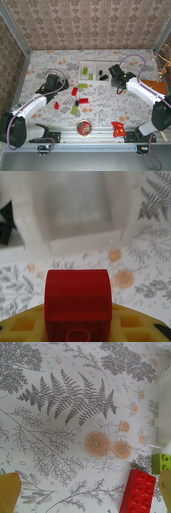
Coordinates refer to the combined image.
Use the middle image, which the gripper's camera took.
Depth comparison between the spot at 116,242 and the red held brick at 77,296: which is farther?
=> The spot at 116,242.
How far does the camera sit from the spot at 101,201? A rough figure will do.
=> Around 22cm.
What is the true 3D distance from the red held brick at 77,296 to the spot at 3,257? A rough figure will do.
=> Around 15cm.
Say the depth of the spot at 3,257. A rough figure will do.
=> Around 17cm.
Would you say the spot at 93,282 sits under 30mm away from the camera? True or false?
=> False.
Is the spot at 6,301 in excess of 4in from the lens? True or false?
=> True.
